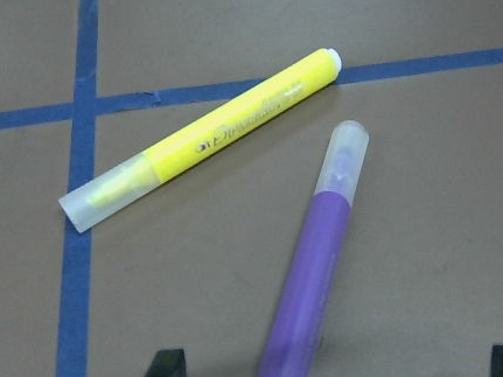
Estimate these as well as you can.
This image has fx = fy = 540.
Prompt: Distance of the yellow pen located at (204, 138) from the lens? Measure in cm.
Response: 21 cm

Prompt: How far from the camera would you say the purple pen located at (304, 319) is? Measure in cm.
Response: 18 cm

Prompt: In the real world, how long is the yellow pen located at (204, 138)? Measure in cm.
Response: 13 cm

